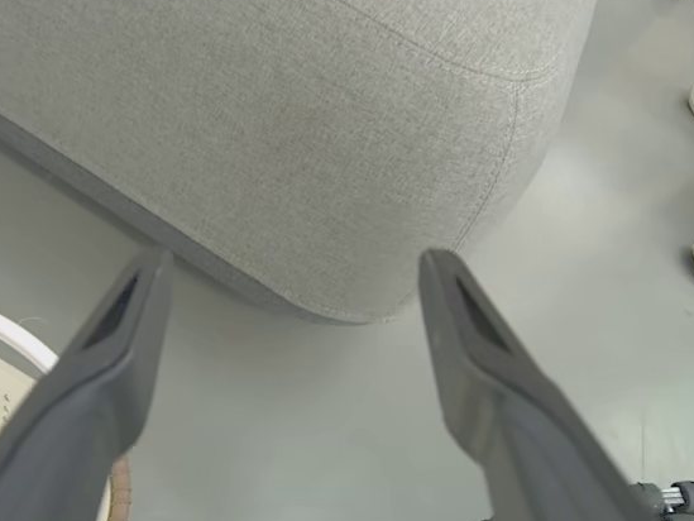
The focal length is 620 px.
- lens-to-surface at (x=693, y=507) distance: 36.8 cm
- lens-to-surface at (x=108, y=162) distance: 39.6 cm
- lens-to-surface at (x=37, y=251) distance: 45.9 cm
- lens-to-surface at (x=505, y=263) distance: 67.4 cm
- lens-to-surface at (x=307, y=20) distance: 30.5 cm
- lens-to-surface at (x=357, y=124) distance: 32.0 cm
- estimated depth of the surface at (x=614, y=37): 108.0 cm
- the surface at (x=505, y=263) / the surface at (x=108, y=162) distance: 43.1 cm
